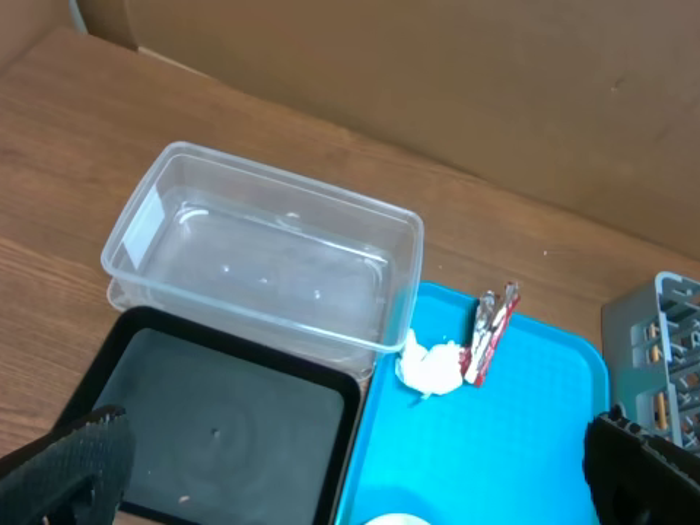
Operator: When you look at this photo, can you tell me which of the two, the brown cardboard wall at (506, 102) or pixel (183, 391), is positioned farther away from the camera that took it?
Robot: brown cardboard wall at (506, 102)
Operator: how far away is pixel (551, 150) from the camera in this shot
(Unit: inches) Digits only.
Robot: 27.3
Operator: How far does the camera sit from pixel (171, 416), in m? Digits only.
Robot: 0.492
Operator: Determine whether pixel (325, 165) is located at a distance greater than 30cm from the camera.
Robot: yes
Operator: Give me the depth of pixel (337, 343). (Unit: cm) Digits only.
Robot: 47.7
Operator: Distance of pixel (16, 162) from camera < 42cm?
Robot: no
